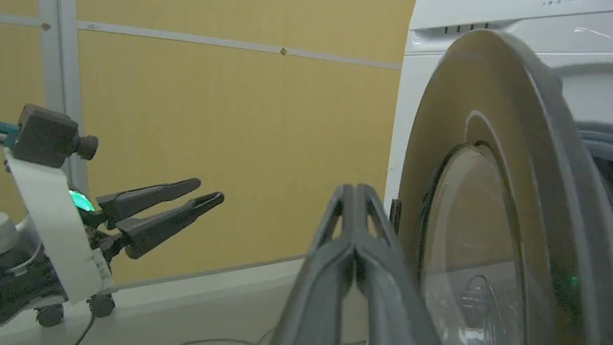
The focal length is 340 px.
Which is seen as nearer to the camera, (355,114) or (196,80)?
(196,80)

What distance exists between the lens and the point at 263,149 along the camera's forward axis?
1.093 meters

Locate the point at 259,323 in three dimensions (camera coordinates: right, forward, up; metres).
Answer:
(-0.135, 1.006, -0.441)

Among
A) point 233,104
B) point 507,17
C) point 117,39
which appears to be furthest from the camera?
point 233,104

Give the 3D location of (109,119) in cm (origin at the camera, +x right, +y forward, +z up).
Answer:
(-49.9, 92.3, 13.6)

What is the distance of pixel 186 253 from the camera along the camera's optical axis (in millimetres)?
1084

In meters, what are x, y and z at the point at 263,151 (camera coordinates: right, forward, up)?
(-0.133, 1.095, 0.065)

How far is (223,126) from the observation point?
3.379 feet

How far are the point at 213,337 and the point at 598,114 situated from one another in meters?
0.982

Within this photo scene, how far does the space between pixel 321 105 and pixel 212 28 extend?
1.263 feet

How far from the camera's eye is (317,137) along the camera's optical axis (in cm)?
115.3

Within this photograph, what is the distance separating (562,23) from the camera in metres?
0.324

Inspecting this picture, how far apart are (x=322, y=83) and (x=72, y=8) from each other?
0.655 meters

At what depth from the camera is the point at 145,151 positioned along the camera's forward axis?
972mm

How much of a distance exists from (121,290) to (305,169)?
2.143 ft

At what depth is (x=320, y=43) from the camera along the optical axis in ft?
3.492

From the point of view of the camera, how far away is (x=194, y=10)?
3.045 feet

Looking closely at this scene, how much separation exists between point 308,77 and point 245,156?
31.5cm

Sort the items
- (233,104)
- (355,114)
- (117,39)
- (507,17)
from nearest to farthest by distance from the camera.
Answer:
(507,17)
(117,39)
(233,104)
(355,114)

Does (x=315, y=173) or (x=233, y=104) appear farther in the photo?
(x=315, y=173)

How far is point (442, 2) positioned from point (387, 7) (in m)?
0.702

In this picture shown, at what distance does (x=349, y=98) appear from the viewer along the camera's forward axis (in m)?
1.153

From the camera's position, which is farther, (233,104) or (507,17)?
(233,104)
